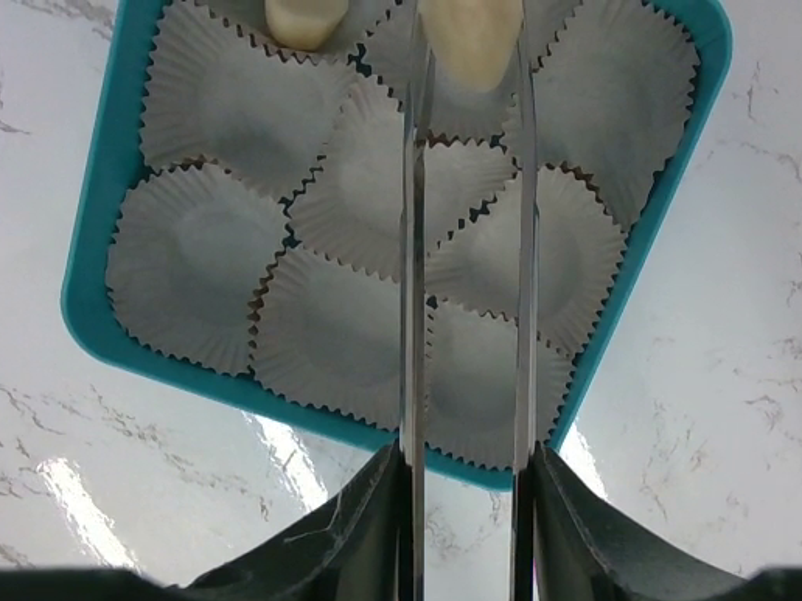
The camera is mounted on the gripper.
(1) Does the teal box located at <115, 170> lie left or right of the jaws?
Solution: Should be left.
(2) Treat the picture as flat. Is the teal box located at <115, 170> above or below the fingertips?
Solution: In the picture, the teal box located at <115, 170> is above the fingertips.
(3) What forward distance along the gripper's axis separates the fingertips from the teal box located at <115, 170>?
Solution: Still 11.0 centimetres.
